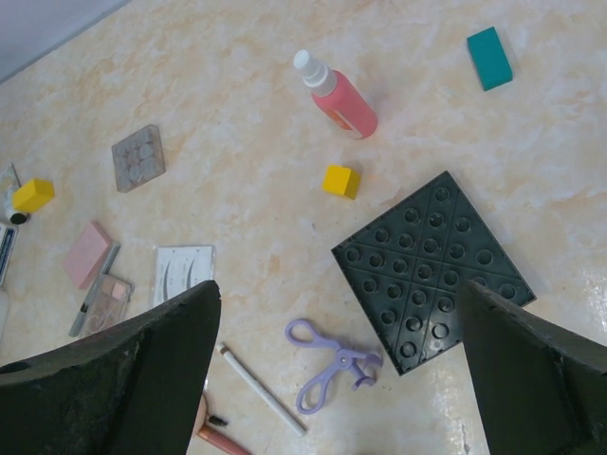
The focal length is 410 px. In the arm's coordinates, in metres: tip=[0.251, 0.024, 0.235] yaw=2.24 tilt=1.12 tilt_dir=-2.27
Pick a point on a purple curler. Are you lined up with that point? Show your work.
Purple curler: pixel (347, 355)
Spot straight below the gripper: (444, 305)
Error right in the picture ≈ -0.084 m
Error up in the picture ≈ -0.043 m
Picture right, in the arm's axes = (cos(yaw), sin(yaw)) = (cos(2.24), sin(2.24)) = (-0.620, 0.784)
Picture up, in the arm's axes = (-sin(yaw), cos(yaw)) = (-0.784, -0.620)
Move = error right × picture right + error up × picture up = -0.084 × (-0.620, 0.784) + (-0.043) × (-0.784, -0.620) = (0.086, -0.039) m
Goal = tip + move = (0.251, 0.024) + (0.086, -0.039) = (0.337, -0.015) m
Length of the move = √(0.086² + (-0.039)²) = 0.094 m
Lined up (within 0.02 m)? 0.094 ≥ 0.02, so no
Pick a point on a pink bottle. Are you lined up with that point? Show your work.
Pink bottle: pixel (339, 100)
Spot straight below the gripper: (444, 305)
Error right in the picture ≈ -0.062 m
Error up in the picture ≈ 0.160 m
Picture right, in the arm's axes = (cos(yaw), sin(yaw)) = (cos(2.24), sin(2.24)) = (-0.620, 0.784)
Picture up, in the arm's axes = (-sin(yaw), cos(yaw)) = (-0.784, -0.620)
Move = error right × picture right + error up × picture up = -0.062 × (-0.620, 0.784) + 0.160 × (-0.784, -0.620) = (-0.087, -0.148) m
Goal = tip + move = (0.251, 0.024) + (-0.087, -0.148) = (0.164, -0.124) m
Length of the move = √((-0.087)² + (-0.148)²) = 0.172 m
Lined up (within 0.02 m)? 0.172 ≥ 0.02, so no
